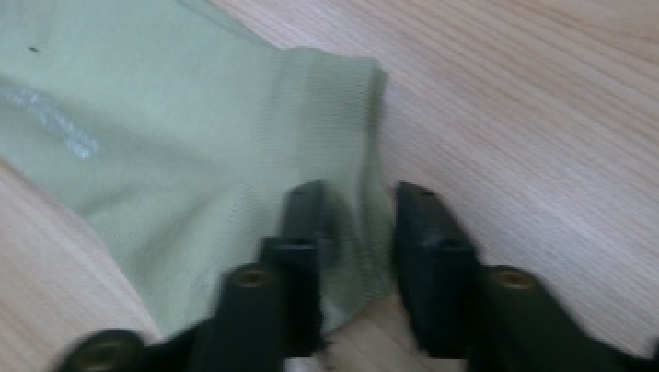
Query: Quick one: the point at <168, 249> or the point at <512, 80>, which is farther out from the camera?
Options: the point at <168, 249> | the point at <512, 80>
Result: the point at <512, 80>
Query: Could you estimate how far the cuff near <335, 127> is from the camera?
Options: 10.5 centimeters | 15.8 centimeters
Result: 10.5 centimeters
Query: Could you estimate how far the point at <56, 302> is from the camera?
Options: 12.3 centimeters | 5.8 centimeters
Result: 12.3 centimeters
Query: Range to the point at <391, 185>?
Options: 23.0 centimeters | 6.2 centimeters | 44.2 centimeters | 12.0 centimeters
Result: 12.0 centimeters
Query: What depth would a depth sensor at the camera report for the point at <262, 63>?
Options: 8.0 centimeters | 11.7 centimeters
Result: 11.7 centimeters
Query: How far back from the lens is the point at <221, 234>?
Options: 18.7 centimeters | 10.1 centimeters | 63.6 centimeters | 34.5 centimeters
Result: 10.1 centimeters
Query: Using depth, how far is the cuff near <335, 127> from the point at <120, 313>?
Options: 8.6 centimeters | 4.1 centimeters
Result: 8.6 centimeters
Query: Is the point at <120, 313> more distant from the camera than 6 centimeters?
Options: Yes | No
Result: Yes
